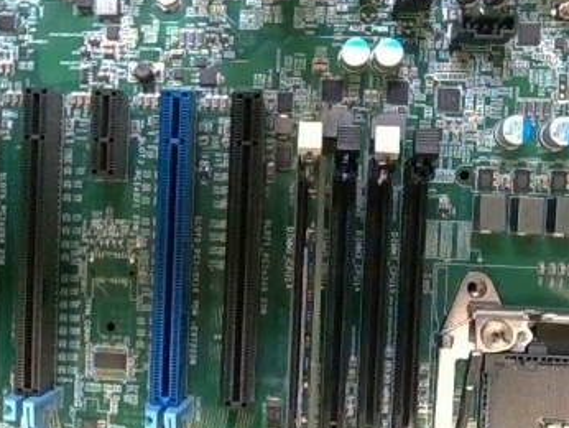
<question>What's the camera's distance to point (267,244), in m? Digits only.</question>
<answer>0.192</answer>
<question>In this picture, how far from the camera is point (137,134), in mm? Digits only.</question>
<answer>194</answer>
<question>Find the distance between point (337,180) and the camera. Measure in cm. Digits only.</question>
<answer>18.7</answer>
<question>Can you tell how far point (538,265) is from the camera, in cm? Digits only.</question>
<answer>18.9</answer>
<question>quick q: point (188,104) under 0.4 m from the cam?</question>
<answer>yes</answer>
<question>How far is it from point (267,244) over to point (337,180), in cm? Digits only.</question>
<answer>2.8</answer>
